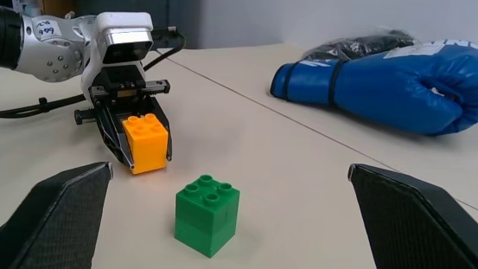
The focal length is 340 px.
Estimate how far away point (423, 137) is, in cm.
43.0
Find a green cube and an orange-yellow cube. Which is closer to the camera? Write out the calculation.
Green cube: at (207, 204), depth ≈ 21.3 cm
Orange-yellow cube: at (148, 136), depth ≈ 29.2 cm
Depths: 21.3 < 29.2
Closer to the camera: green cube
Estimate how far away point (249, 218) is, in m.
0.267
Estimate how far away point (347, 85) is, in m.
0.463
